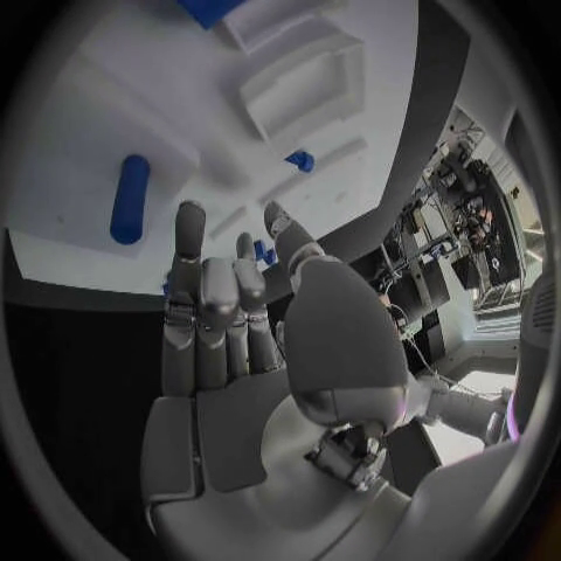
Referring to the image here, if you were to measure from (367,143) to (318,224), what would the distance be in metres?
0.12

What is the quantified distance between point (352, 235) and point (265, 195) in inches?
11.10

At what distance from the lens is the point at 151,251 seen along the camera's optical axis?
0.473ft

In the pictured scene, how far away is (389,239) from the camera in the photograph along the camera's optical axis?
47.54 inches

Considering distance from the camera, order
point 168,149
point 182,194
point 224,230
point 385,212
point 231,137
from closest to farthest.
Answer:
1. point 168,149
2. point 231,137
3. point 182,194
4. point 224,230
5. point 385,212

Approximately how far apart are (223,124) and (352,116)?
8.1 cm

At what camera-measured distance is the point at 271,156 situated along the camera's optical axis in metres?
0.11

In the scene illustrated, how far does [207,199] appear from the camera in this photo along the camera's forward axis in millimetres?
125

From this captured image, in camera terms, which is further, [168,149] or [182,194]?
[182,194]

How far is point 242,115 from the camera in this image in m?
0.08

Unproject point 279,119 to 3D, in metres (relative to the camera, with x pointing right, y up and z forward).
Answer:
(0.003, 0.087, 0.085)

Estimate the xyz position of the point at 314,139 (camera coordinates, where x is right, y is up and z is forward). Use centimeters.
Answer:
(3.2, 9.1, 10.6)

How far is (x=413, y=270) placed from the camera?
0.91 metres

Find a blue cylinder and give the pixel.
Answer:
(130,199)

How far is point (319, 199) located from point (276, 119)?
10.0 cm

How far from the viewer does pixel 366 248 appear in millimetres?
523

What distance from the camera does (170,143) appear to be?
0.06 metres

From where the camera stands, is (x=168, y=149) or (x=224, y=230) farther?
(x=224, y=230)
